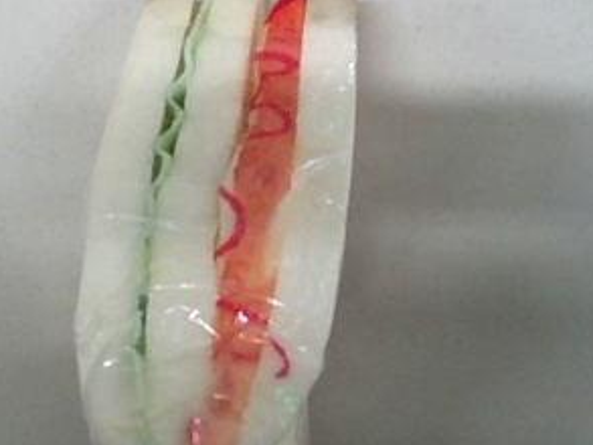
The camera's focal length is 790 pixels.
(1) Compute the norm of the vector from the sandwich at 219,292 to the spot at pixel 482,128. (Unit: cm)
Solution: 10.4
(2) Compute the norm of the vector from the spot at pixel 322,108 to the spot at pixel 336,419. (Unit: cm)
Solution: 11.6
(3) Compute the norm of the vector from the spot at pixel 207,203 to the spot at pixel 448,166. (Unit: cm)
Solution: 9.2
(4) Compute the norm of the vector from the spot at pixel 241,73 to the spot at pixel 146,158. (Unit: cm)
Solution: 2.7
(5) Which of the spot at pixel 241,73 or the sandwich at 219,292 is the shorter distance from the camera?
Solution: sandwich at 219,292
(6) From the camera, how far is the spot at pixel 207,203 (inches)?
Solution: 5.5
